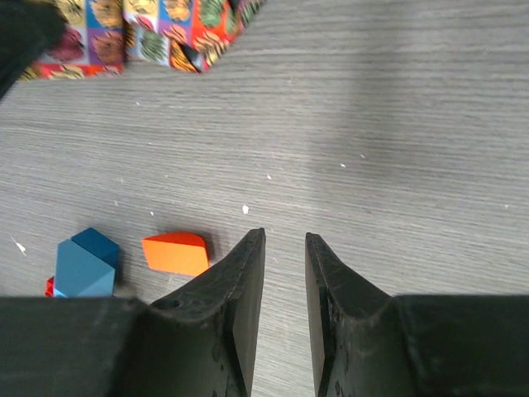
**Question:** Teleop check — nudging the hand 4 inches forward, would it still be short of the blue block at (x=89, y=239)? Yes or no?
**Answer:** no

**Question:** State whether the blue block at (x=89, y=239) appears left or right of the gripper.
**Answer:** left

